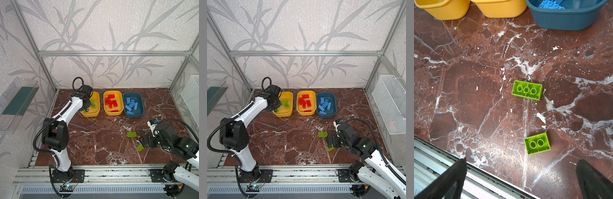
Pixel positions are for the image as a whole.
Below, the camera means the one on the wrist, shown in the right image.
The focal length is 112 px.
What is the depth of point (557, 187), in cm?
22.5
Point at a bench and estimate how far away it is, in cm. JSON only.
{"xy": [451, 77], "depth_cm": 34.2}
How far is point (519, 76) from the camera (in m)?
0.282
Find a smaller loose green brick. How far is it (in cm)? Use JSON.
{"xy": [537, 143], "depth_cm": 23.4}
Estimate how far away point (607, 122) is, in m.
0.218
